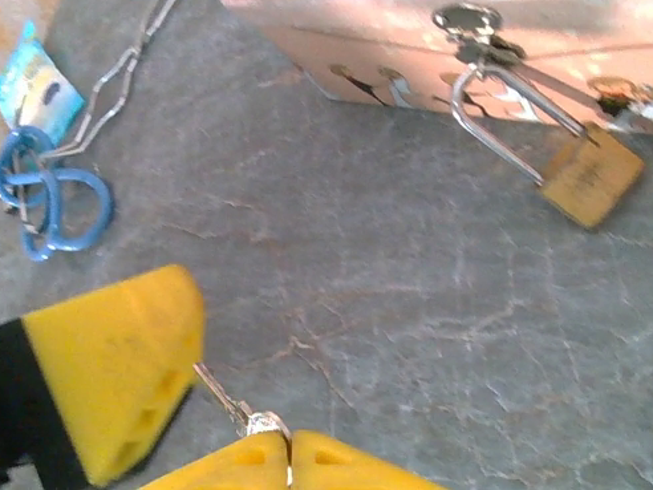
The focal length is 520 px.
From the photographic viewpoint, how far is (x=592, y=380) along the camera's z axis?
0.19 metres

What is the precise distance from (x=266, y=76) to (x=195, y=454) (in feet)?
0.75

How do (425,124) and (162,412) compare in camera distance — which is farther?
(425,124)

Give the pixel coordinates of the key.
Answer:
[230,401]

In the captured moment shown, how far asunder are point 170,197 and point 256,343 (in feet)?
0.43

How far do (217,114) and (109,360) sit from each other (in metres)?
0.24

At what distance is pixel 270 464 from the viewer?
3.01 inches

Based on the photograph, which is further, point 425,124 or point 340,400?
point 425,124

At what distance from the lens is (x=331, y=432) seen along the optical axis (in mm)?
233

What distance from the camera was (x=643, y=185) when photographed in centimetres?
19.8

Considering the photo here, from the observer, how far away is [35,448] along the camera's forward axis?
14.4 cm

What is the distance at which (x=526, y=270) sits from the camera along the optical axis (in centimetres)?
21.0

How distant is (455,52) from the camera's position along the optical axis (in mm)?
189

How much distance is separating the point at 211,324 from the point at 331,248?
8.5 cm

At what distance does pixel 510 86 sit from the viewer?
204mm

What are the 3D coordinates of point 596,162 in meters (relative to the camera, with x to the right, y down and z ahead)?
(0.095, -0.029, 0.189)

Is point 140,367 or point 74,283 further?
point 74,283

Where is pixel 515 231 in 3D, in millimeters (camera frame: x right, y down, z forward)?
(77, -5, 217)
